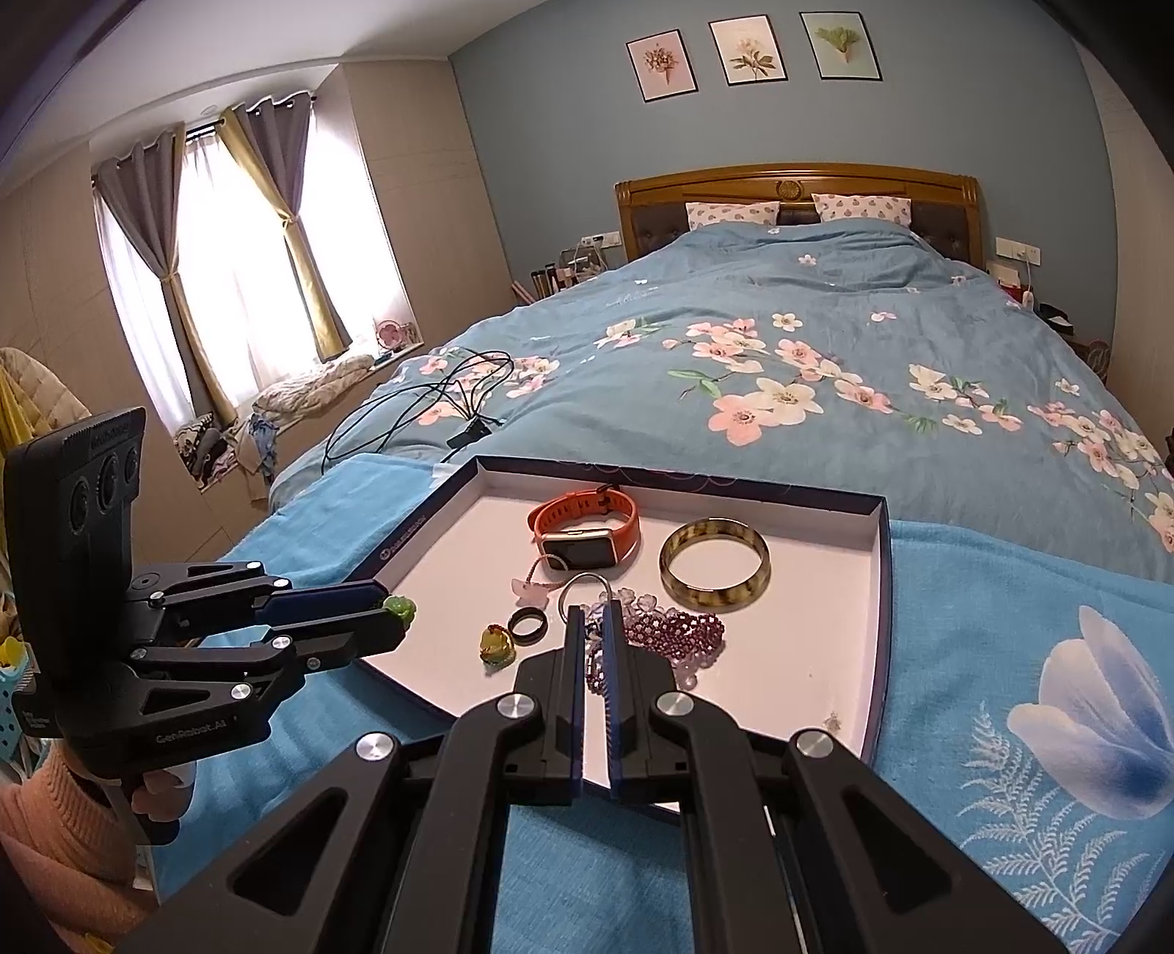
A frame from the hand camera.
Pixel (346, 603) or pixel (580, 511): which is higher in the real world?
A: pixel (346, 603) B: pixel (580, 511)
A: pixel (346, 603)

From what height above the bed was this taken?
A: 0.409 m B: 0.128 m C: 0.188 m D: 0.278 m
C: 0.188 m

